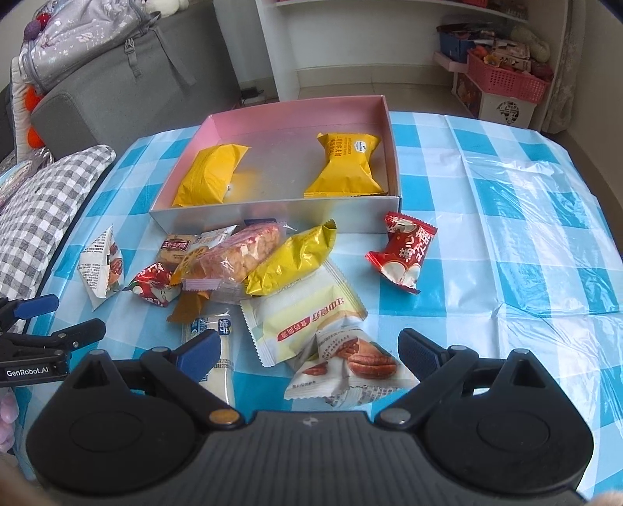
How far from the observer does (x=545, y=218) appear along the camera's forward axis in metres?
0.243

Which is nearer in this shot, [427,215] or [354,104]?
[427,215]

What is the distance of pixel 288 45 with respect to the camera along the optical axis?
0.931 metres

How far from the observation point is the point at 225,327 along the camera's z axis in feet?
0.754

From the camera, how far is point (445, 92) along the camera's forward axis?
3.343ft

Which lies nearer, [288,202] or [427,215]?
[288,202]

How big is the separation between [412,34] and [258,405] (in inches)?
53.57

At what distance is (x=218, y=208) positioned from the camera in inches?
10.10

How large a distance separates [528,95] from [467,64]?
25.9cm

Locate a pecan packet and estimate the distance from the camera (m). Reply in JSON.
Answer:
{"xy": [351, 368], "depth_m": 0.146}

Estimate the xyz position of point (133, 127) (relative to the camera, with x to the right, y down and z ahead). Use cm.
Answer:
(-40.0, -31.4, 51.7)

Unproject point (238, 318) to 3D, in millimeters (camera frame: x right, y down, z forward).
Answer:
(-60, 46, 239)

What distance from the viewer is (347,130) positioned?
0.358 meters

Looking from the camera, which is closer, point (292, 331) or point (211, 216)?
point (292, 331)

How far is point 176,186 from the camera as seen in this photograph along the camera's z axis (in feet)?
1.022

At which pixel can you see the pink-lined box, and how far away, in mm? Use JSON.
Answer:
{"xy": [273, 212], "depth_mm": 253}

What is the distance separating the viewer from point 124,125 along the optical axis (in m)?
0.485

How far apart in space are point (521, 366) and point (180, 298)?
9.73 inches

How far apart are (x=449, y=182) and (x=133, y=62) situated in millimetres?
682

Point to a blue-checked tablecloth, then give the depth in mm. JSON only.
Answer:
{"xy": [487, 202], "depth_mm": 263}
